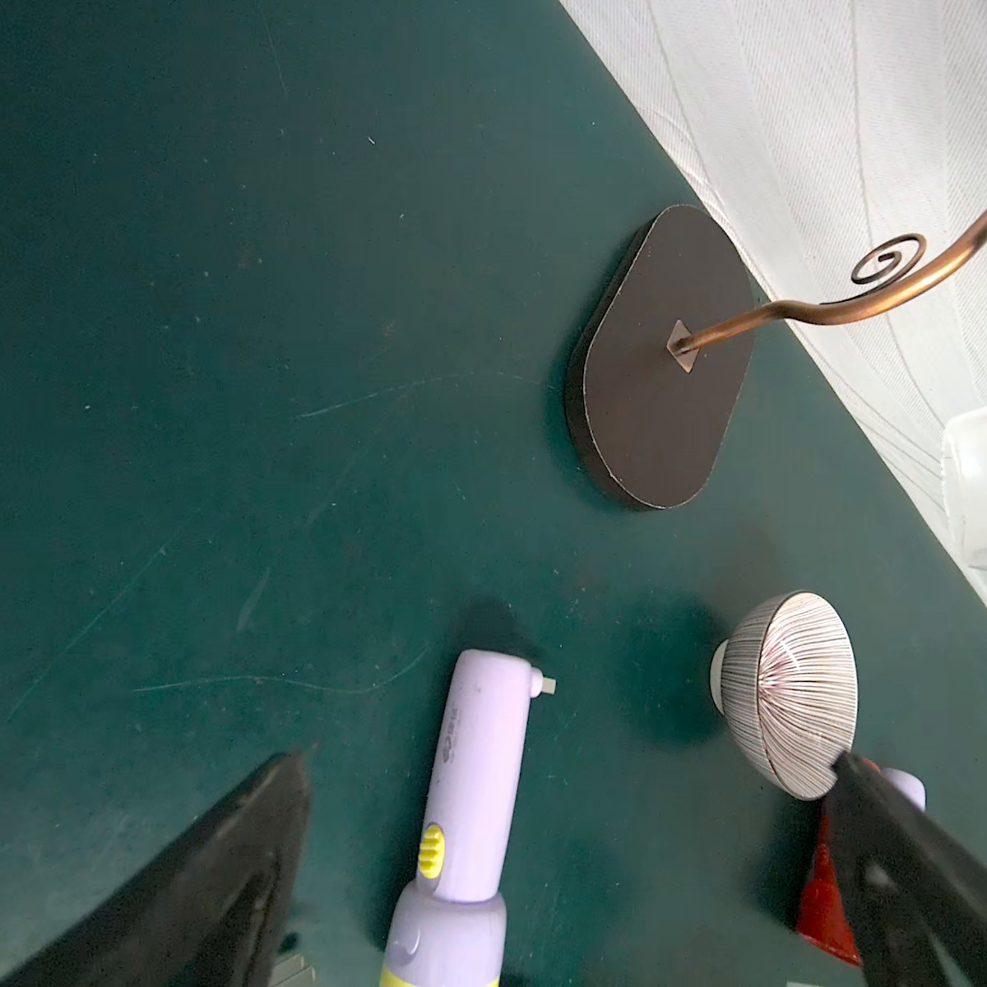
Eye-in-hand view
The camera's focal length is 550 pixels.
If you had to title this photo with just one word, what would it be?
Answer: Tabletop
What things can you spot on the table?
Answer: Purple device, striped bowl, dark stand, red object
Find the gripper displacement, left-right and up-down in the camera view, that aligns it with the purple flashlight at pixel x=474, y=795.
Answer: left 4 cm, then down 12 cm
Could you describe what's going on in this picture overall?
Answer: A dark green, scratched tabletop is seen from above at a tilt, with dark gripper fingers poking in at the lower corners. On it are a pale purple handheld device with a yellow switch, a small striped bowl, a dark oval base with a curling copper-coloured stem, and a red object partly hidden by a finger. White fabric hangs along the upper right edge.
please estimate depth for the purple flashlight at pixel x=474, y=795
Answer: around 22 cm
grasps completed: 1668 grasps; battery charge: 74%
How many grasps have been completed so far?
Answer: So far, 1668 grasps have been completed.
